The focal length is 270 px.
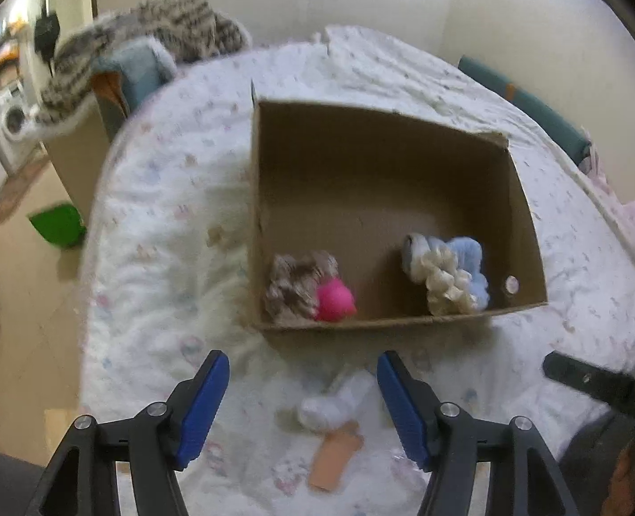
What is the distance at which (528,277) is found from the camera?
0.764ft

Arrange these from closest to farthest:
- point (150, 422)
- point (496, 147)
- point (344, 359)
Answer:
point (150, 422)
point (344, 359)
point (496, 147)

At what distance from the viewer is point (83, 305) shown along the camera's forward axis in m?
0.240

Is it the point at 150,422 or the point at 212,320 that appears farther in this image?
the point at 212,320

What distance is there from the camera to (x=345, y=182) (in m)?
0.310

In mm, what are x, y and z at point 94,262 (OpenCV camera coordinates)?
(-269, -1, 251)

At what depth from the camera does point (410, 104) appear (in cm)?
68.6

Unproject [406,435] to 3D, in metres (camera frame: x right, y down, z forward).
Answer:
(0.030, 0.057, 0.072)

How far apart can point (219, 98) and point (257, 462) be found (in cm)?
57.8

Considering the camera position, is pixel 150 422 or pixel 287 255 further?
pixel 287 255

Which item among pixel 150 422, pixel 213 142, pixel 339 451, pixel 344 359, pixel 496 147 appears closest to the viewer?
pixel 150 422

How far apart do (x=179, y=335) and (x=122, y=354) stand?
0.058 meters

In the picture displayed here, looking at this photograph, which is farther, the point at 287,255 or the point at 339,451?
the point at 287,255

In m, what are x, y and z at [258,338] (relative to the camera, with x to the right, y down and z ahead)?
(-0.050, 0.068, 0.223)

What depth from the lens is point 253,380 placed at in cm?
19.9

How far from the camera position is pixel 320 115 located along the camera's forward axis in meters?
0.222

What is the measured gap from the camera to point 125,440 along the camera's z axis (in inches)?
2.08

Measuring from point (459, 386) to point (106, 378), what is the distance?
32.8cm

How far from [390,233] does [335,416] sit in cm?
20.0

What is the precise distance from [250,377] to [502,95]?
1.520 metres

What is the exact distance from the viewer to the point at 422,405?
74 millimetres

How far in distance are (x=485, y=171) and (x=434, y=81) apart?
38.37 inches

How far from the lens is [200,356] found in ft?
0.654
